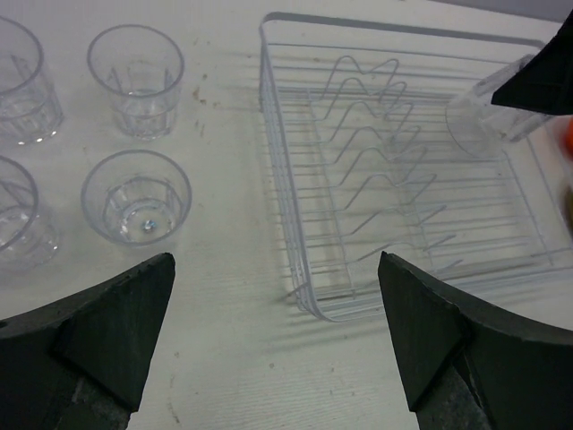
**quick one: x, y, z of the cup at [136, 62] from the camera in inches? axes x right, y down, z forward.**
[-6.5, -6.5, 14.4]

